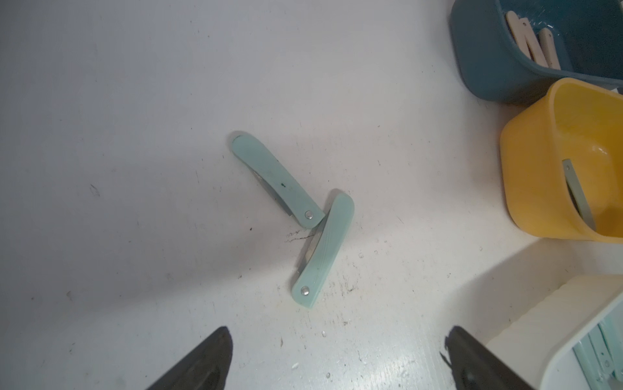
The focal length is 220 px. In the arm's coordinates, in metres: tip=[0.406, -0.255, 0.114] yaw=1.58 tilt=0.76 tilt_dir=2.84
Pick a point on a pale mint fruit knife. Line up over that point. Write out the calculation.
Pale mint fruit knife: at (332, 225)
Going straight down, the gripper lands at: (300, 302)
Gap right in the image: about 0.027 m
Gap up in the image: about 0.061 m
Image right, in the arm's axes = (cos(yaw), sin(yaw)) = (cos(1.58), sin(1.58)) = (-0.009, 1.000)
Image up, in the arm's axes = (-sin(yaw), cos(yaw)) = (-1.000, -0.009)
Move = gap right * image right + gap up * image up = 0.027 * (-0.009, 1.000) + 0.061 * (-1.000, -0.009) = (-0.061, 0.026) m
Target = tip + move = (0.406, -0.255) + (-0.061, 0.026) = (0.345, -0.229) m
Length of the move = sqrt((-0.061)^2 + 0.026^2) = 0.066 m
Lined up already (within 0.02 m)? 0.066 >= 0.02, so no
